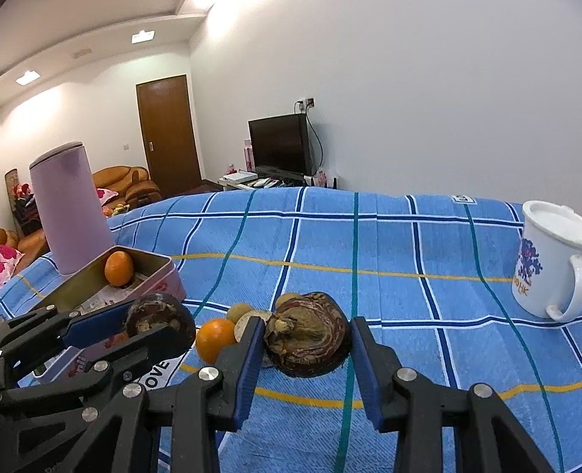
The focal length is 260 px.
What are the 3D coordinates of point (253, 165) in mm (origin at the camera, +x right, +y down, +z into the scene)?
(-365, -686, 2457)

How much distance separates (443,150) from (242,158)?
88.27 inches

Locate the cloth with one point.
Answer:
(431, 261)

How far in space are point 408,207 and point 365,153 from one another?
1.287m

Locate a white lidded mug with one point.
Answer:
(553, 257)

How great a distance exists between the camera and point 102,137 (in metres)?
3.152

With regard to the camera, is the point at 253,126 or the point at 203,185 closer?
the point at 253,126

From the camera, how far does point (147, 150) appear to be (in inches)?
143.88

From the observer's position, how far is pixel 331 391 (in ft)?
0.515

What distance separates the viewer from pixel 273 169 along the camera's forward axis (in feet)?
6.961

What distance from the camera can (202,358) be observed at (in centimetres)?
18.4

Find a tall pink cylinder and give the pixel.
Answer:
(72,209)

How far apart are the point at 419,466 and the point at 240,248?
0.318 metres

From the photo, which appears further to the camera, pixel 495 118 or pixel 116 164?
pixel 116 164

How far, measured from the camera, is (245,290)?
275 millimetres

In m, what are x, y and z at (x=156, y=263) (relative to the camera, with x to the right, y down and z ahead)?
(-0.164, 0.030, 0.289)

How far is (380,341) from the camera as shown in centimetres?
18.9

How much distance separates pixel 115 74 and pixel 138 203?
7.808 feet

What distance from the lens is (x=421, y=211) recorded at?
302 mm

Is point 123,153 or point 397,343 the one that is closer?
point 397,343
